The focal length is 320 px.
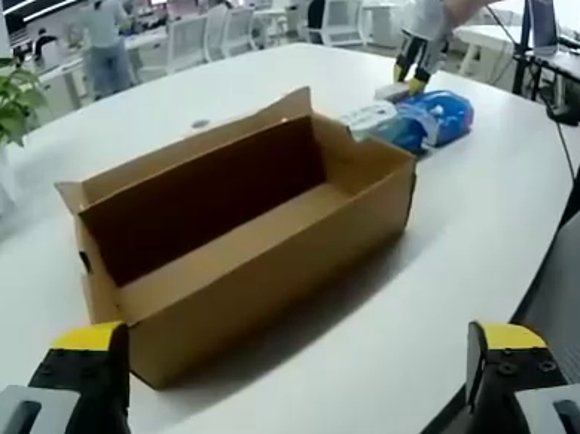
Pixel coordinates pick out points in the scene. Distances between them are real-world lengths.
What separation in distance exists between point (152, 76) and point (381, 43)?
118.70 inches

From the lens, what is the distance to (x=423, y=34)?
0.381m

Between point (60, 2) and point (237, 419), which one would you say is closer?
point (237, 419)

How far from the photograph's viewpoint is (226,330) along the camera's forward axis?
0.721 ft

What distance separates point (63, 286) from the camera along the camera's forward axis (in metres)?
0.295

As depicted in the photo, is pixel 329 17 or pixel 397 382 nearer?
pixel 397 382

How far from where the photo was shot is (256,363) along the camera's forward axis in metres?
0.229

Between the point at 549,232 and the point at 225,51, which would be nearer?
the point at 549,232

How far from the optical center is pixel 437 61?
42.7 centimetres

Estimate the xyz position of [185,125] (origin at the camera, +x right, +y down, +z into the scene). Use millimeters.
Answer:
(-216, -185, 603)

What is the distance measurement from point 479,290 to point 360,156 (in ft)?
0.614

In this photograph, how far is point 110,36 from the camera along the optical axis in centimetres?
203.6

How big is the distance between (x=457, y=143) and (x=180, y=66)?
7.274 ft

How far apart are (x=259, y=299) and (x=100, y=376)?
0.156 metres

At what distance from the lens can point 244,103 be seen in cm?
66.3

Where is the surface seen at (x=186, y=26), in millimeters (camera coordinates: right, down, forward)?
(-781, -1408, 1944)

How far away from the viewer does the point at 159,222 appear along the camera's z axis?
30.3 cm

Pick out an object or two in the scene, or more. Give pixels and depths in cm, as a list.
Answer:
- brown shoe box [235, 226]: 35.3 cm
- blue packs [429, 122]: 42.1 cm
